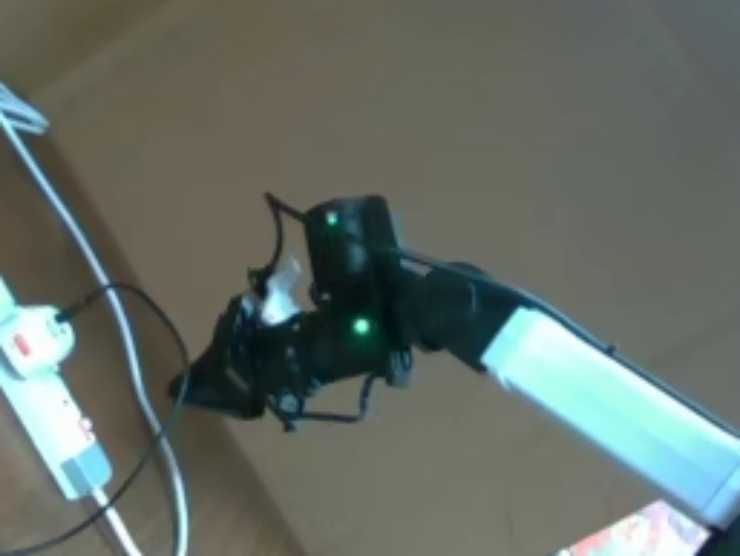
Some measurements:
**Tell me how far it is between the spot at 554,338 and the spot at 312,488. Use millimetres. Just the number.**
564

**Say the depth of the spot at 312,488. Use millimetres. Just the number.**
1113

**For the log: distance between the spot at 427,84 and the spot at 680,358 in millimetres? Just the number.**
406

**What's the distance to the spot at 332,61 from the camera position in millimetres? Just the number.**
1045

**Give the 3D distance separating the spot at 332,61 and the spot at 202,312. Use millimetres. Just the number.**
323

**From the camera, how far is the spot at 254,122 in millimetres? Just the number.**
1057

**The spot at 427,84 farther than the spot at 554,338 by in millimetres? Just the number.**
417

